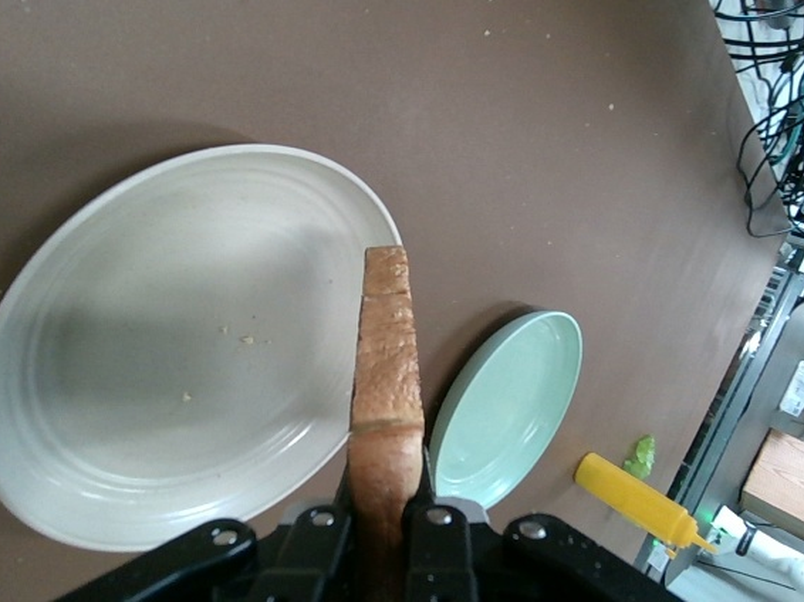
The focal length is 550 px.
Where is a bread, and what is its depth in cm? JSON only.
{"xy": [385, 416], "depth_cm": 13.0}
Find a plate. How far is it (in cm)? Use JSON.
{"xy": [168, 357], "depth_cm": 23.7}
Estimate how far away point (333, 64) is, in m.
0.260
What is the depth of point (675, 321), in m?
0.825
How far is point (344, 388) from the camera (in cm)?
32.2
